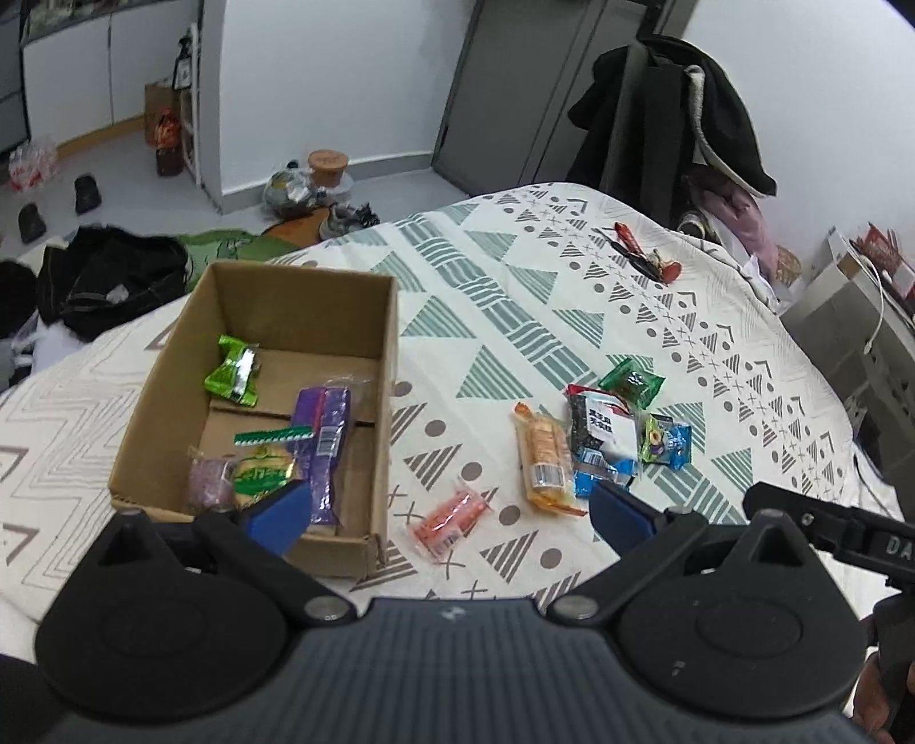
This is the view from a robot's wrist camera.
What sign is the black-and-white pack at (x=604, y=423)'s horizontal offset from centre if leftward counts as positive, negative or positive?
negative
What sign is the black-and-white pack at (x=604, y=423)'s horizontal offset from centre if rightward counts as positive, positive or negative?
positive
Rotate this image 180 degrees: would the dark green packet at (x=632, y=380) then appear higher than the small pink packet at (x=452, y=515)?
no
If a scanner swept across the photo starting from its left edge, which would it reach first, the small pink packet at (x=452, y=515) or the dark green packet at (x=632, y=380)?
the small pink packet
